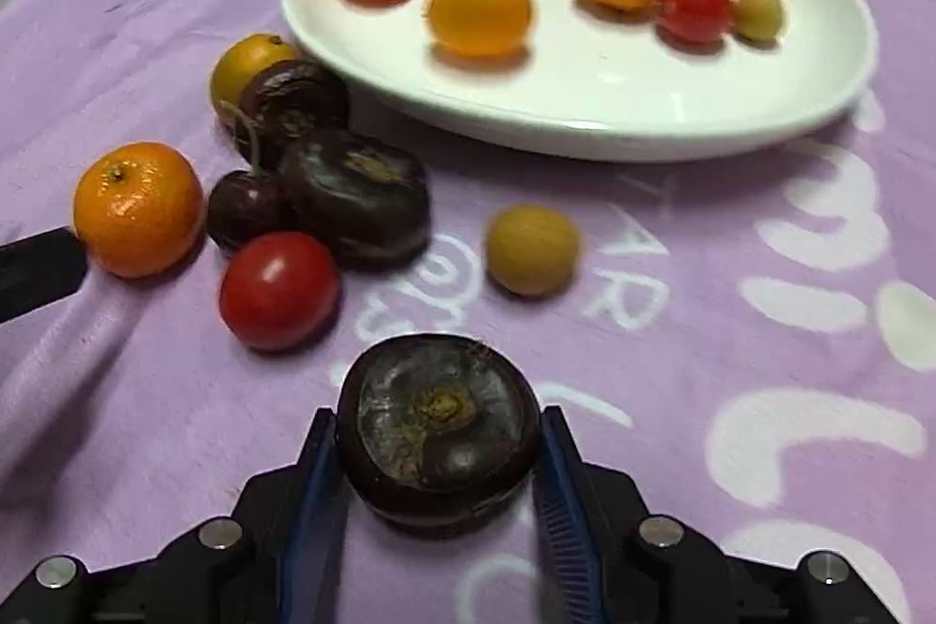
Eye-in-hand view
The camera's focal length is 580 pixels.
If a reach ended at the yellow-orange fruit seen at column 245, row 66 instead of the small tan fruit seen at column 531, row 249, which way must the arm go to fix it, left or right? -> right
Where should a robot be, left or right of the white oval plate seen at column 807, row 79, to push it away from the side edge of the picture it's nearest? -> right
